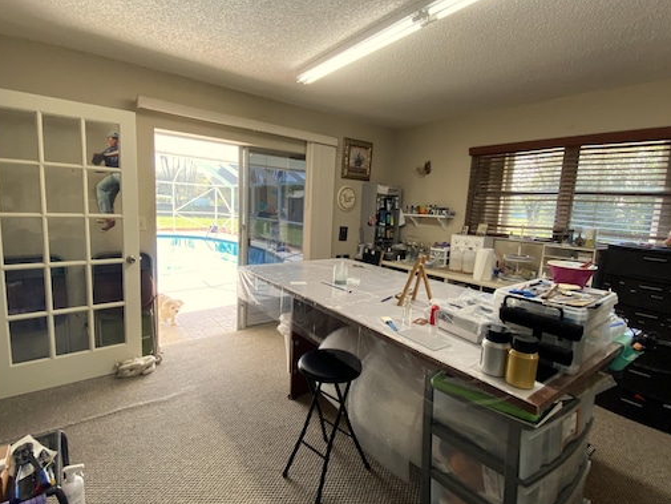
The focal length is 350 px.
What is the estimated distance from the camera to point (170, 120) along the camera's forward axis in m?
3.02

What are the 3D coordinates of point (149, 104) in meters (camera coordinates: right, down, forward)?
(-1.53, -1.21, 2.80)

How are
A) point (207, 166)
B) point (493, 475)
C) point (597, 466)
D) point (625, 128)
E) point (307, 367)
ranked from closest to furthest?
point (493, 475), point (307, 367), point (597, 466), point (625, 128), point (207, 166)

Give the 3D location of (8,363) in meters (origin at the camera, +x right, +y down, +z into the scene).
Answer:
(-2.27, 0.77, 2.33)

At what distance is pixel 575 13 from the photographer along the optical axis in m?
1.86

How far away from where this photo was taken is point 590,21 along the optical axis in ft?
6.33

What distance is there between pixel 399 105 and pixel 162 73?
225 cm

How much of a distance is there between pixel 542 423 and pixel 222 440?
5.66 ft

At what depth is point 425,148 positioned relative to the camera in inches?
171

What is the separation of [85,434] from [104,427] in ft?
0.31

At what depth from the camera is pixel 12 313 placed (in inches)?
92.2

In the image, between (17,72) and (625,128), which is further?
(625,128)

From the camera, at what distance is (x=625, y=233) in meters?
2.96

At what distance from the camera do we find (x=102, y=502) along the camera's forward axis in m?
1.59

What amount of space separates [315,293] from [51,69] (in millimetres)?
2549

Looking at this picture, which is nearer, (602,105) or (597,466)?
(597,466)

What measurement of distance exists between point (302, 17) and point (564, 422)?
7.66 feet

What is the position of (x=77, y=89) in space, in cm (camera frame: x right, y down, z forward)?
(-197, -124, 259)

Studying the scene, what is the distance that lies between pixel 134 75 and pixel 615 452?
4367 mm

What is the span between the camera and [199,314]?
4.34 meters

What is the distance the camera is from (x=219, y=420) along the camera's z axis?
7.29ft

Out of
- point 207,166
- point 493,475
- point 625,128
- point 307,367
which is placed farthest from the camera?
point 207,166
